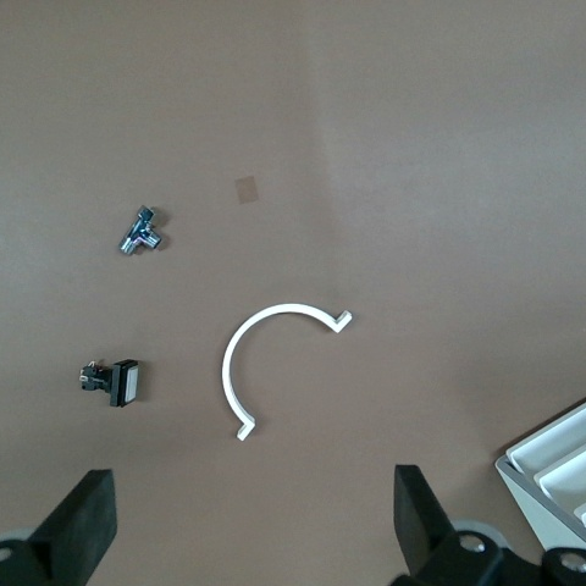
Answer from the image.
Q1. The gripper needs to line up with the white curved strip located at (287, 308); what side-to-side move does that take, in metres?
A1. Right 0.010 metres

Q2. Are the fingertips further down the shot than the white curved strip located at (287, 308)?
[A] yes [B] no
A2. [A]

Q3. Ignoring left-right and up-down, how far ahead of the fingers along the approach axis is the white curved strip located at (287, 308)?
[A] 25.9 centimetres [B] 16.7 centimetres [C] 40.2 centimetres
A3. [C]

